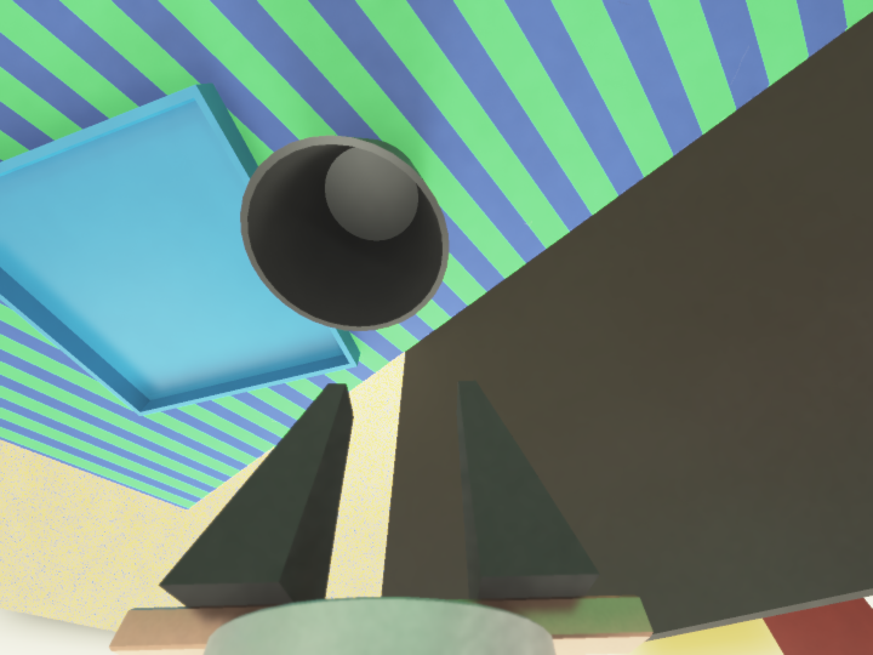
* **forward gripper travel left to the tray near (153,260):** 154 mm
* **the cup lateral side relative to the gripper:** left
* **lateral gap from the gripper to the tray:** 184 mm left
